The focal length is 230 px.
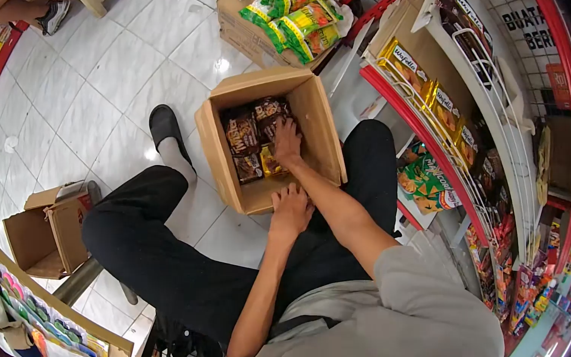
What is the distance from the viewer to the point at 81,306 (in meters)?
0.825

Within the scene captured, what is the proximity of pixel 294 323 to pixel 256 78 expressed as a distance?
53.5 centimetres

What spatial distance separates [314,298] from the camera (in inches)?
17.87

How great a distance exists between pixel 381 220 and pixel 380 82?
12.53 inches

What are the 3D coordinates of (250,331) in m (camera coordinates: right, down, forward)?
(-0.059, 0.297, 0.376)

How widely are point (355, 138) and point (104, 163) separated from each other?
0.999m

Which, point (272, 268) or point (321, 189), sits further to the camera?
point (321, 189)

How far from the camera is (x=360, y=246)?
1.183 feet

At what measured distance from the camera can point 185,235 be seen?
906mm

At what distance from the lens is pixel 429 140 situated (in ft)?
1.611

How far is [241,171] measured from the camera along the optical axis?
33.13 inches

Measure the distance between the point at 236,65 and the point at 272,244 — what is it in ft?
2.475

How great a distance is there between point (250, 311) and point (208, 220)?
1.964 feet

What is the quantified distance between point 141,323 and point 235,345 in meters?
1.030

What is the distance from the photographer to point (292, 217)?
1.536 ft

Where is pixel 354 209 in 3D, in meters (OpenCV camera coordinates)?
(0.127, 0.056, 0.409)

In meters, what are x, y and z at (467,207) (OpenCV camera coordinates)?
(0.602, 0.084, 0.584)

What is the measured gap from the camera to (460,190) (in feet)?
1.827

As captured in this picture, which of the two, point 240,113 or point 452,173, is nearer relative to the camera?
point 452,173

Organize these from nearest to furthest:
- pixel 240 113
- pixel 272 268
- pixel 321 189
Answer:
pixel 272 268 < pixel 321 189 < pixel 240 113

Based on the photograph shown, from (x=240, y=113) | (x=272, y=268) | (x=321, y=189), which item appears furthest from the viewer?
(x=240, y=113)

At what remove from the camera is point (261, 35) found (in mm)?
604
